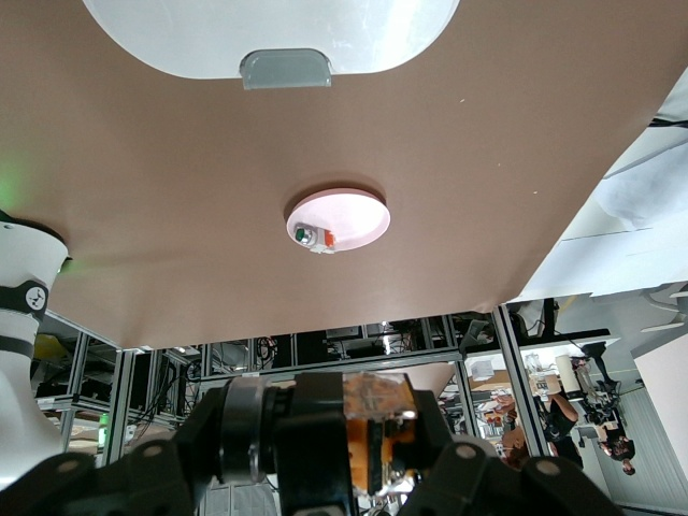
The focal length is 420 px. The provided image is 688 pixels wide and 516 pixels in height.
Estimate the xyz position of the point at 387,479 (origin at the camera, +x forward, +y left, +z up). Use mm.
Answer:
(128, -12, -67)

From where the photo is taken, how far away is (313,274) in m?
0.961

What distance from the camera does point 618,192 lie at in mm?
782

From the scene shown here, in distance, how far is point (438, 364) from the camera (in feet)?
6.513

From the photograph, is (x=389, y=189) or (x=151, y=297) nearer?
(x=389, y=189)

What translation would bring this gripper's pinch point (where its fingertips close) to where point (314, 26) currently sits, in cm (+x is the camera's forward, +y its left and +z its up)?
(11.2, 1.2, 22.0)

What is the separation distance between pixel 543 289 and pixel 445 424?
4.005 feet

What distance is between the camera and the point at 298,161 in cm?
61.7

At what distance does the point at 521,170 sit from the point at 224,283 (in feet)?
2.165

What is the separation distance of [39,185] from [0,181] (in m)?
0.046

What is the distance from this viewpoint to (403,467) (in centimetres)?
12.8

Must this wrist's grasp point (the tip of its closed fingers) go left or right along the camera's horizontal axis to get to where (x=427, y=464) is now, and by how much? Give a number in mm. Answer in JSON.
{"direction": "right", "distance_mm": 34}

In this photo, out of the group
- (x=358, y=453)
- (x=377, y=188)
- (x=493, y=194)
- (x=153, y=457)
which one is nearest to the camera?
(x=153, y=457)

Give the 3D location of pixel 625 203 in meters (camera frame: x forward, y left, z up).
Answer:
(0.819, -0.551, 0.117)

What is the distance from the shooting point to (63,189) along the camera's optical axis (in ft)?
2.014

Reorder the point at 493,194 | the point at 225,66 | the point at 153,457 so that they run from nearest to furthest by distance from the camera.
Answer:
the point at 153,457
the point at 225,66
the point at 493,194

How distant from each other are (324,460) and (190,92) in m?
0.483

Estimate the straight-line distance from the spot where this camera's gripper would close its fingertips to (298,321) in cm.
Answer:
108.6

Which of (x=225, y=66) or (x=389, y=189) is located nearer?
(x=225, y=66)

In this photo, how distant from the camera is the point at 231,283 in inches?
37.63

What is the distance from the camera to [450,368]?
2.037m

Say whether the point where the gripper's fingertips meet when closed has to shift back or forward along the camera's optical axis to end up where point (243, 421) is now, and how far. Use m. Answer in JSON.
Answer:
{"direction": "back", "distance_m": 0.035}

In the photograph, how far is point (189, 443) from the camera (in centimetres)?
11.8

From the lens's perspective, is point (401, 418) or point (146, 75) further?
point (146, 75)

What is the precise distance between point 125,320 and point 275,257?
1.673 ft

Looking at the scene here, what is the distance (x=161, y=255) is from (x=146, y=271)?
0.269ft

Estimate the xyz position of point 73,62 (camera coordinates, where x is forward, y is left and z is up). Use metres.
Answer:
(0.440, 0.292, 0.213)
